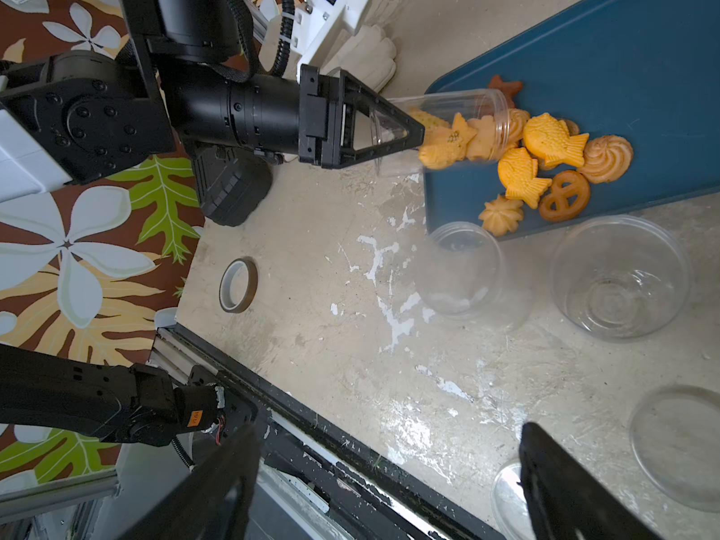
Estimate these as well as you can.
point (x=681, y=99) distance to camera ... 232 mm
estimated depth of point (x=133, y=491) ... 623 mm
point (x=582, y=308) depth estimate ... 248 mm
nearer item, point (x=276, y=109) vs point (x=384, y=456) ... Point (x=276, y=109)
